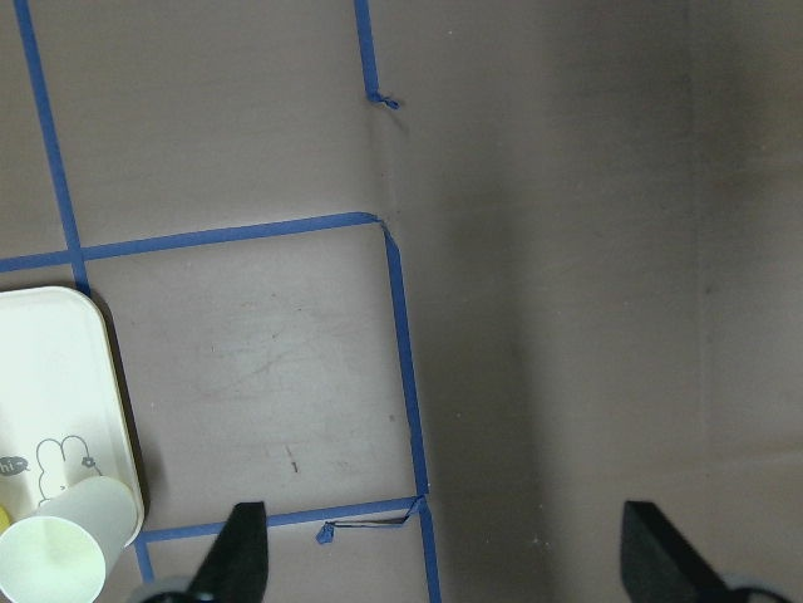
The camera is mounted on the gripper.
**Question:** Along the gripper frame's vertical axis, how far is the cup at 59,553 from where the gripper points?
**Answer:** Down 167 mm

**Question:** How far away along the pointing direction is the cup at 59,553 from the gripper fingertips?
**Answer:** 269 mm

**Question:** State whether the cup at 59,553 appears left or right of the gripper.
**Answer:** Left

